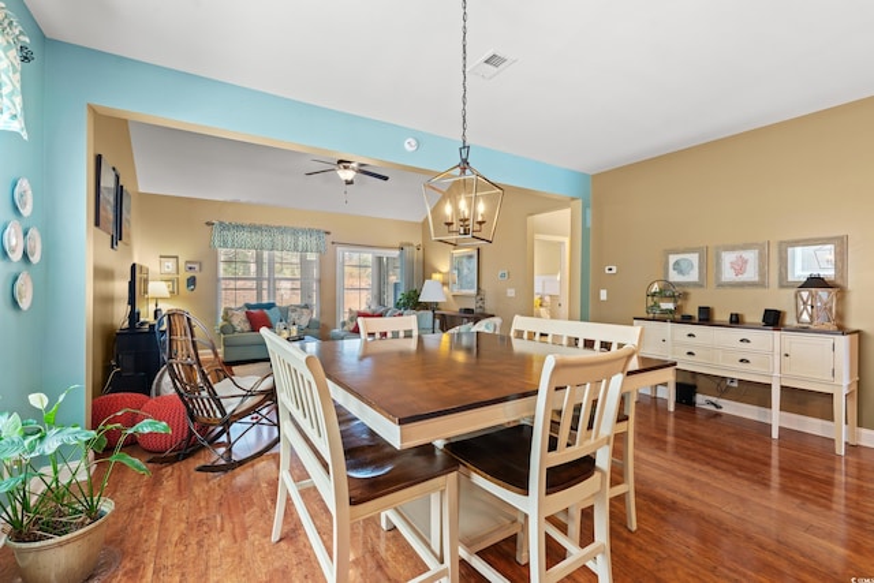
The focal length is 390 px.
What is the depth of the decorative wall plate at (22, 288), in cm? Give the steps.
Endpoints: (23, 271), (23, 311)
True size ≈ 19.4 cm
Apparent size = 311 - 271 = 40 px
Depth = focal length * true size / apparent size = 390 * 19.4 / 40 = 189.1 cm
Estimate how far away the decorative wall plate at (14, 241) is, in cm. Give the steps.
Endpoints: (13, 219), (13, 262)
True size ≈ 19.6 cm
Apparent size = 262 - 219 = 43 px
Depth = focal length * true size / apparent size = 390 * 19.6 / 43 = 177.8 cm
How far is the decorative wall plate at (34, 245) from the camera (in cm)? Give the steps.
Endpoints: (33, 226), (33, 264)
True size ≈ 19.2 cm
Apparent size = 264 - 226 = 38 px
Depth = focal length * true size / apparent size = 390 * 19.2 / 38 = 197.1 cm
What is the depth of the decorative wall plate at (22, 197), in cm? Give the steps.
Endpoints: (22, 177), (24, 217)
True size ≈ 19.9 cm
Apparent size = sqrt((24 - 22)^2 + (217 - 177)^2) = 40 px
Depth = focal length * true size / apparent size = 390 * 19.9 / 40 = 194.0 cm
